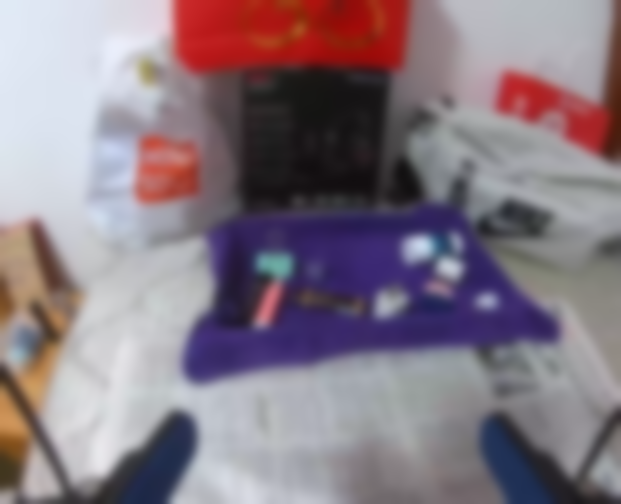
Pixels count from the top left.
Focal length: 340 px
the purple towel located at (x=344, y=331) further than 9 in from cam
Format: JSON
{"value": true}

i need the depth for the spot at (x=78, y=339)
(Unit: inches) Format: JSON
{"value_in": 13.1}

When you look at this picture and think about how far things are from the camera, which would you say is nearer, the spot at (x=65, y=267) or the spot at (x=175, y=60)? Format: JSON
{"value": "spot at (x=175, y=60)"}

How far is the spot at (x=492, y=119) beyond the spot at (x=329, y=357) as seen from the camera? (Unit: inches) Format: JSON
{"value_in": 5.0}

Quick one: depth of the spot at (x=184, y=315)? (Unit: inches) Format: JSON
{"value_in": 14.4}

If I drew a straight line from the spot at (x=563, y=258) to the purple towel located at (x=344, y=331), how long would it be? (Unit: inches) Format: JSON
{"value_in": 15.3}

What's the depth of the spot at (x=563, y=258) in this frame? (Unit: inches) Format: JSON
{"value_in": 16.8}

